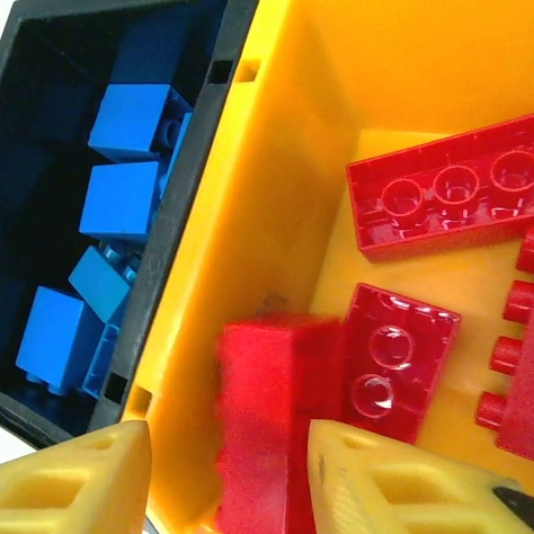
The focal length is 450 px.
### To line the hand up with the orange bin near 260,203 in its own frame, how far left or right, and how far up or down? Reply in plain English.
Go 0.9 cm to the right and 3.6 cm up.

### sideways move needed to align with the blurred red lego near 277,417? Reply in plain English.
I'd say 1.1 cm to the right.

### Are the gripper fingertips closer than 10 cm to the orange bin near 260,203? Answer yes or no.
yes

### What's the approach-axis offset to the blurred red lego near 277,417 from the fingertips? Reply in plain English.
It's 1.1 cm.

